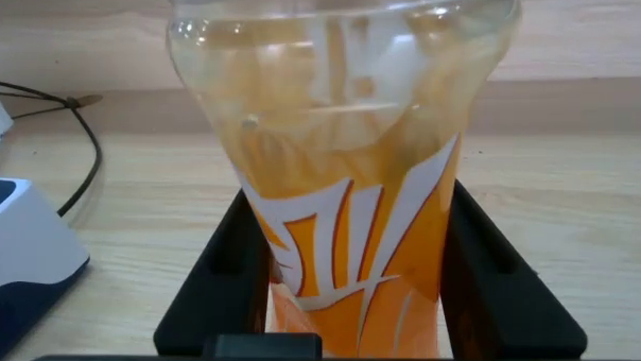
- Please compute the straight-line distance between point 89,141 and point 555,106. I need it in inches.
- ~19.7in
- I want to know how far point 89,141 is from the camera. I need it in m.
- ~0.397m
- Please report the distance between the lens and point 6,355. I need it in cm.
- ~18.8cm
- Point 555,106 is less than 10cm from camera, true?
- No
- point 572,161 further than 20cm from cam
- Yes
